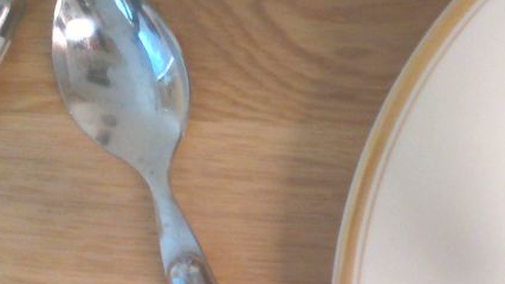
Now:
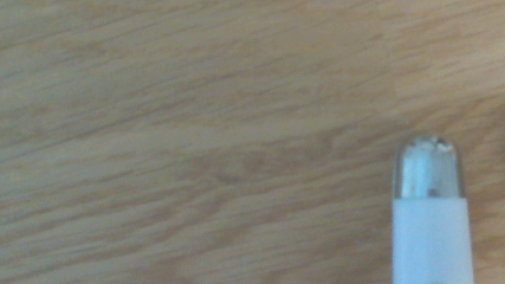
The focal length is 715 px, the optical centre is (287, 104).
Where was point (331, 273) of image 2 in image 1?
out of view
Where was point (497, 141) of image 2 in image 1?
out of view
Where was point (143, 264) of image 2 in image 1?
out of view
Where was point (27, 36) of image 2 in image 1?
out of view
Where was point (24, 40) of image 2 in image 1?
out of view
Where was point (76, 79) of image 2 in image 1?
out of view
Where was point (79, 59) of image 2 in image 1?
out of view
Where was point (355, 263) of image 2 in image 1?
out of view
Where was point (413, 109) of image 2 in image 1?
out of view
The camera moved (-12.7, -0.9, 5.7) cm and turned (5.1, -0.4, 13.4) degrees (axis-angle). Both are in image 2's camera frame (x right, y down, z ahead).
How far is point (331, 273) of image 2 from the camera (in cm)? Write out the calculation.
Match in image 1: out of view, so can't triangulate
Depth ≈ 15.8 cm
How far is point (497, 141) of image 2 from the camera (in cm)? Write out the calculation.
Match in image 1: out of view, so can't triangulate
Depth ≈ 16.0 cm
